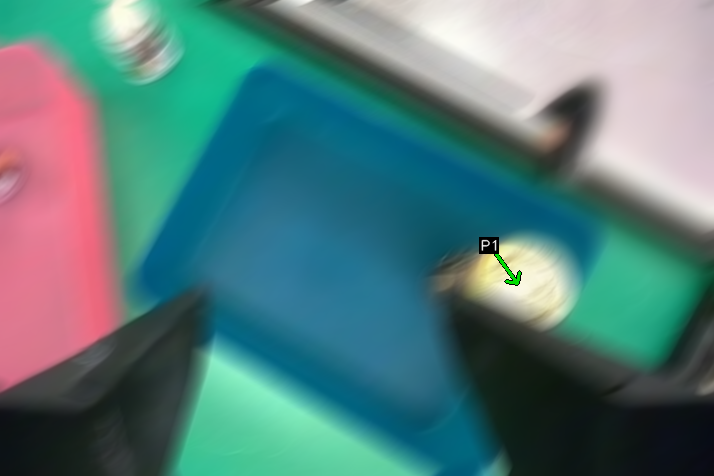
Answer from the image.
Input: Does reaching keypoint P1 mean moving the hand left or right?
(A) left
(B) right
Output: B
